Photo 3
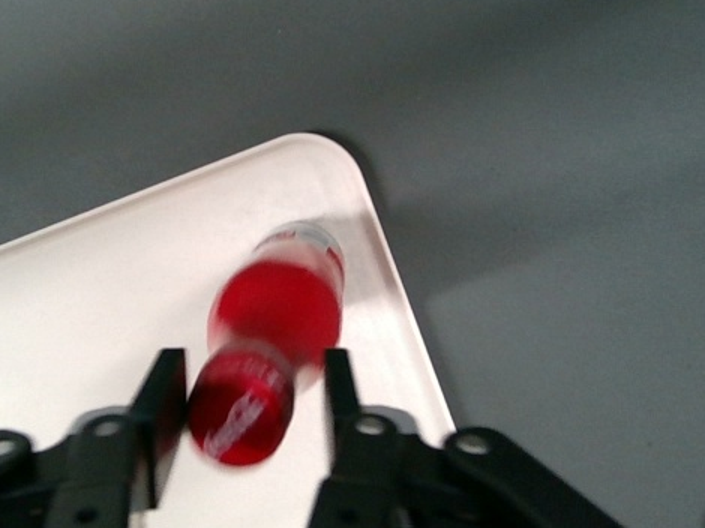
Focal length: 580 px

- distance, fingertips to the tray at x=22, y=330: 24.9cm.
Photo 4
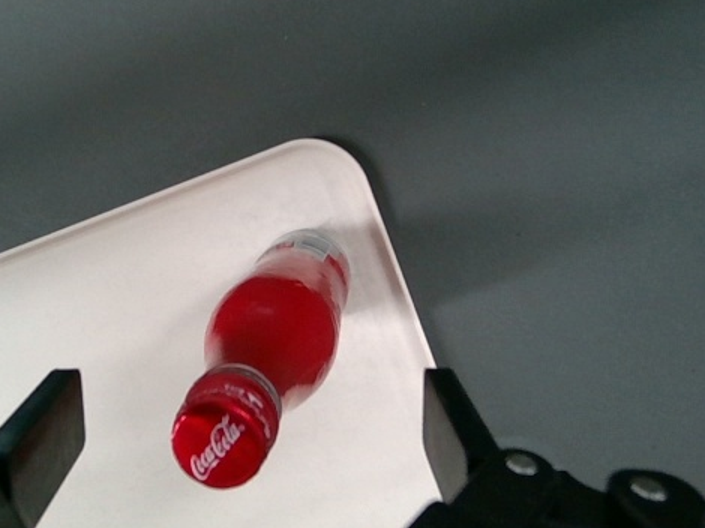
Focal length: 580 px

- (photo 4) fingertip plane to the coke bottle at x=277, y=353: 4.3cm.
